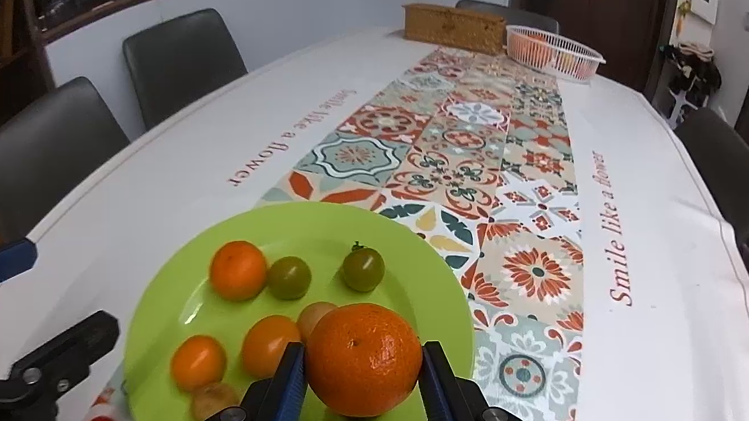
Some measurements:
Not the length, the width: how wide is the orange at (362, 356)? A rough figure will do. Don't use digits.

Four centimetres

Compute the depth of the orange at (362, 356) in camera coordinates. A rough figure will do. Don't use digits.

Ten centimetres

